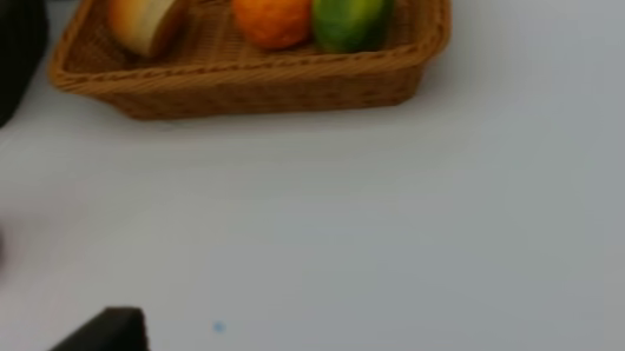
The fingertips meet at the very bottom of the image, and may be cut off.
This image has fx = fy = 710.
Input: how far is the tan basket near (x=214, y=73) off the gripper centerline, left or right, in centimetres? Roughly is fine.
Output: 12cm left.
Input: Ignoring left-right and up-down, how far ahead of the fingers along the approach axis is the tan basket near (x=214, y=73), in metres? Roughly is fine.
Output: 0.40m.
